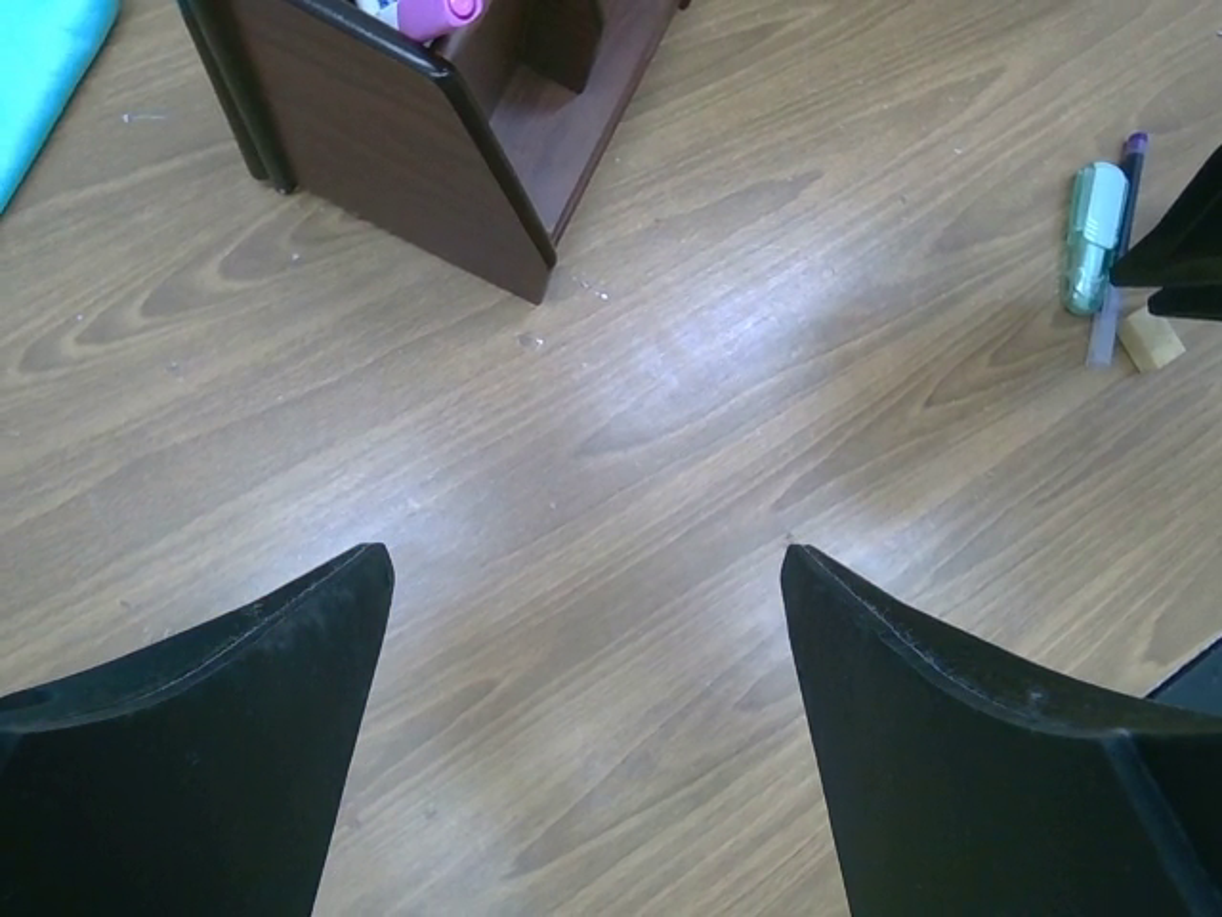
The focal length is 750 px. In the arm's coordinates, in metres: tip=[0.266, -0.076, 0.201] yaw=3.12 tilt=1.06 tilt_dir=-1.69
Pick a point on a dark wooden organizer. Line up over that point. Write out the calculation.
Dark wooden organizer: pixel (464, 142)
Where the gripper would land: (529, 584)
Error right in the image ≈ -0.030 m
Error up in the image ≈ 0.136 m
Image right, in the arm's axes = (cos(yaw), sin(yaw)) = (cos(3.12), sin(3.12)) = (-1.000, 0.022)
Image up, in the arm's axes = (-sin(yaw), cos(yaw)) = (-0.022, -1.000)
Move = error right * image right + error up * image up = -0.030 * (-1.000, 0.022) + 0.136 * (-0.022, -1.000) = (0.027, -0.137) m
Goal = tip + move = (0.266, -0.076) + (0.027, -0.137) = (0.293, -0.213) m
Distance to move = sqrt(0.027^2 + (-0.137)^2) = 0.140 m
Lined up before the move (within 0.02 m)? 0.140 >= 0.02, so no
